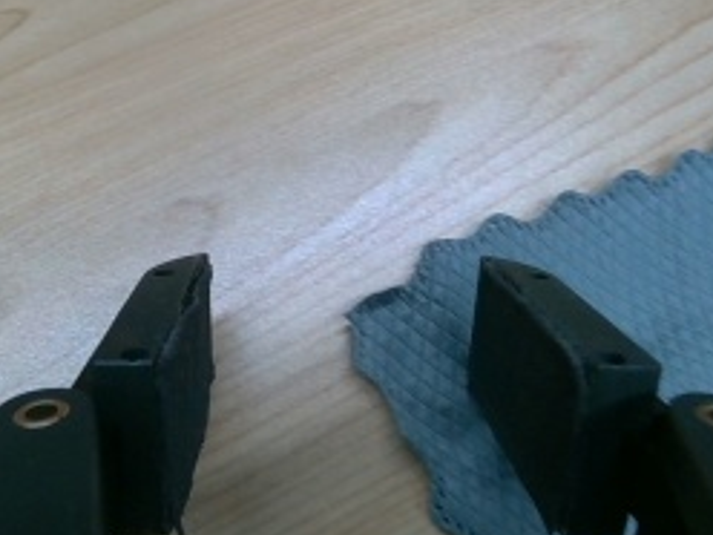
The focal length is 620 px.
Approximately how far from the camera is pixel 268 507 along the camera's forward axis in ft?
0.331

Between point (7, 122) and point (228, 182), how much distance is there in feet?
0.158

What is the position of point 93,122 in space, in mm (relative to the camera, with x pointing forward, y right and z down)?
(122, -54, -30)

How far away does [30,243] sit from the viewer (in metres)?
0.112

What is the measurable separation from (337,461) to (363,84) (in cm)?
7.7

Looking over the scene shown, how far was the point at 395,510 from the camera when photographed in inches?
4.07

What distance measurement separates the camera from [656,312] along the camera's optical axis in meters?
0.122

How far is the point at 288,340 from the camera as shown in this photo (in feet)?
0.365

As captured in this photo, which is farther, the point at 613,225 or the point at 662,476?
the point at 613,225

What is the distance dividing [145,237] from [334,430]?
50mm

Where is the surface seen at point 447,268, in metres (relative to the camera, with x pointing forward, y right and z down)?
(0.120, 0.017, 0.000)

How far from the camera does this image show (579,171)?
0.431 feet

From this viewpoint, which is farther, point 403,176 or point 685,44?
point 685,44

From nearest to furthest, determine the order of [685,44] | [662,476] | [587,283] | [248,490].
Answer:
[662,476], [248,490], [587,283], [685,44]

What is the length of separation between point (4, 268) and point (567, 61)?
0.124m

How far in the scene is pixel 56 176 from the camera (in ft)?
0.384

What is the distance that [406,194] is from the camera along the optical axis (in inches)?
4.91
